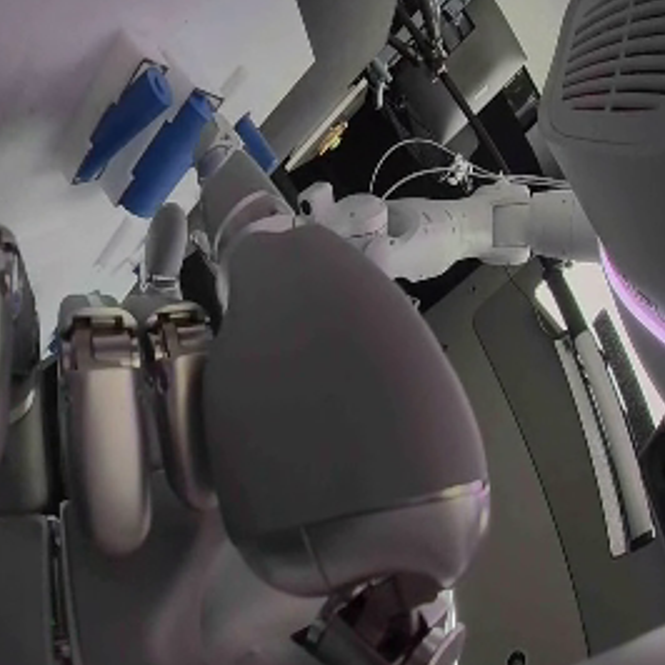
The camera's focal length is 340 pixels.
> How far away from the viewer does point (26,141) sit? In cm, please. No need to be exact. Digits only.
7
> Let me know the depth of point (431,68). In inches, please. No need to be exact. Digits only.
29
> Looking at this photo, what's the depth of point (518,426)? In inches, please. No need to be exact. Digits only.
74
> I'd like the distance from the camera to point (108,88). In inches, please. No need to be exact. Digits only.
3
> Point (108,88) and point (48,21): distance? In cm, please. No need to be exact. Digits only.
4
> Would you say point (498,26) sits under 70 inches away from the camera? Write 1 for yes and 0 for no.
1
